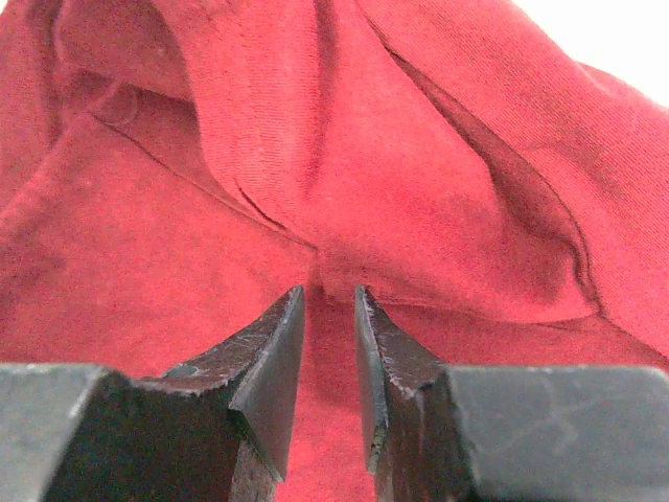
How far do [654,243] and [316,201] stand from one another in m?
0.105

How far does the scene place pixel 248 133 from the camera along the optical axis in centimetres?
12.1

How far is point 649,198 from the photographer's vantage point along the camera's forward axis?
119 millimetres

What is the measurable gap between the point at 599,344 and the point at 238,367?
0.453 ft

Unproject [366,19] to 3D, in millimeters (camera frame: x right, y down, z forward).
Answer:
(7, -70, 124)

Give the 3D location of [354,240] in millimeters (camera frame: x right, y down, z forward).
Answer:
(4, -3, 133)

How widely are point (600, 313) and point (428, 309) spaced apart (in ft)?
0.195

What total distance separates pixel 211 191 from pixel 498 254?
109 mm

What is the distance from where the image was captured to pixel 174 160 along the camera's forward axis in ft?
0.525

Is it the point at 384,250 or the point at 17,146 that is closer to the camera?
the point at 384,250

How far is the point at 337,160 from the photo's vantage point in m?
0.129

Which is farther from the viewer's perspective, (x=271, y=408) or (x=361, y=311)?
(x=361, y=311)

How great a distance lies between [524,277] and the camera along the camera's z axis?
13.9 centimetres

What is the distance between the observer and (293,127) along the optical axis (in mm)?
121

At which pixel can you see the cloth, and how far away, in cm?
(261,105), 11.8 cm

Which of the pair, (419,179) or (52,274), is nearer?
(419,179)

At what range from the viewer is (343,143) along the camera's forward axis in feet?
0.420

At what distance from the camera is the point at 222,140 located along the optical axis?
124mm
